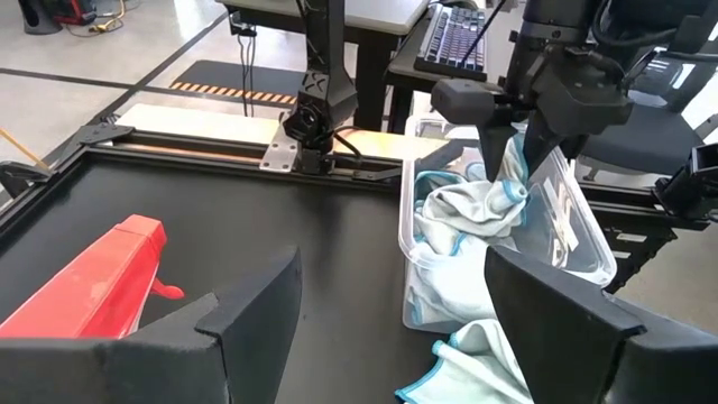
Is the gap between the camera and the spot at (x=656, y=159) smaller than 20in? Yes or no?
No
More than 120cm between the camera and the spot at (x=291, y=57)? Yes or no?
Yes
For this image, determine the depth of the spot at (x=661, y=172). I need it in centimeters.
About 131.4cm
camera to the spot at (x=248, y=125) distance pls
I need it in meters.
About 0.681m
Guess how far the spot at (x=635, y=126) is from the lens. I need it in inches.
About 57.1in
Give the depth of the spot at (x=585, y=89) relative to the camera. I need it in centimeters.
About 28.6cm
